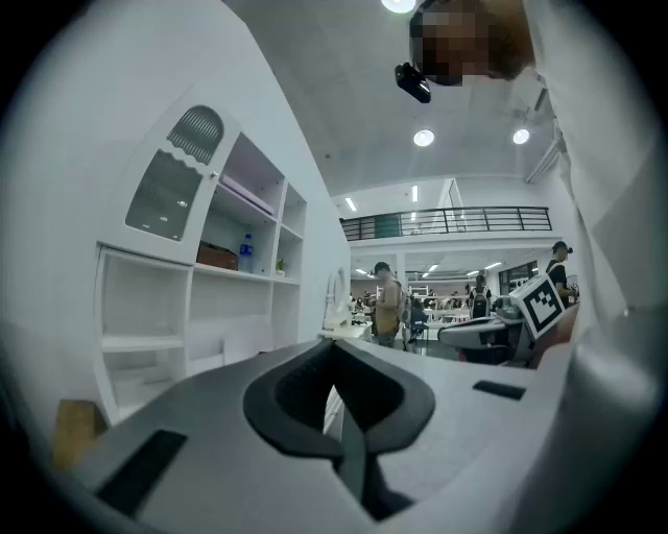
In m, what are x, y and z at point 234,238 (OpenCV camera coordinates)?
(-0.551, -0.149, 0.792)

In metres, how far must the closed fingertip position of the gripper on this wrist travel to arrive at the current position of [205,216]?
0.585

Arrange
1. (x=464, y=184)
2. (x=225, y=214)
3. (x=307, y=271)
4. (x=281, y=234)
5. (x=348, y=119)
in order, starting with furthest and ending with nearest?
(x=464, y=184) → (x=348, y=119) → (x=307, y=271) → (x=281, y=234) → (x=225, y=214)

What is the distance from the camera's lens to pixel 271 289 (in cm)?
111.0

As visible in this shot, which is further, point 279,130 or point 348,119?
point 348,119

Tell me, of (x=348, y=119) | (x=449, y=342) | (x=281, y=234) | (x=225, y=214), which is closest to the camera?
(x=449, y=342)

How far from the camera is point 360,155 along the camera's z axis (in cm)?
433.4

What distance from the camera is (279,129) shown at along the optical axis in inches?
42.77

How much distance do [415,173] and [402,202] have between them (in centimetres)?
112.8

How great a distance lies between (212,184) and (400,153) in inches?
210.69

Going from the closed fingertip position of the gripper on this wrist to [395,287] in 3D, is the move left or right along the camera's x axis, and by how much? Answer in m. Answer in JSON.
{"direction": "right", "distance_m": 0.706}

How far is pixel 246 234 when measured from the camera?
80.9 centimetres

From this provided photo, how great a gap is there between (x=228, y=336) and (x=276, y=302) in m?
0.415

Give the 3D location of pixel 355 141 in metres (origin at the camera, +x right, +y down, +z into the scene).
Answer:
(0.670, -3.674, 3.933)

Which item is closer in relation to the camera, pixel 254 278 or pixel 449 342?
pixel 449 342

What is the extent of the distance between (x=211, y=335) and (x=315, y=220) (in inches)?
56.73

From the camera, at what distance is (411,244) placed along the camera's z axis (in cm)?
423.4

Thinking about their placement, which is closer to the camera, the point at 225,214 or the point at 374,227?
the point at 225,214

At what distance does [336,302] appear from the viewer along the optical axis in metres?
2.151

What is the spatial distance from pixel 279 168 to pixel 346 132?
4359 millimetres

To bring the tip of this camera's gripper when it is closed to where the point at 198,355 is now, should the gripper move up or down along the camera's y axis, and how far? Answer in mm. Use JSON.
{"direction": "down", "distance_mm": 388}

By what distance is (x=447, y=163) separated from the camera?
3.753m

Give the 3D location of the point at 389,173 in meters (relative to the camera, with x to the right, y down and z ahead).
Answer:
(1.852, -2.973, 4.526)

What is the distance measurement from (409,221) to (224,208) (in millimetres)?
4839

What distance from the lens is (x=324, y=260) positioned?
188.5 cm

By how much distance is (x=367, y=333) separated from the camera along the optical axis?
6.594 feet

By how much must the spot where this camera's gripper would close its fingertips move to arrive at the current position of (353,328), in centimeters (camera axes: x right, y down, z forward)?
(25.6, 76.1, 181.9)
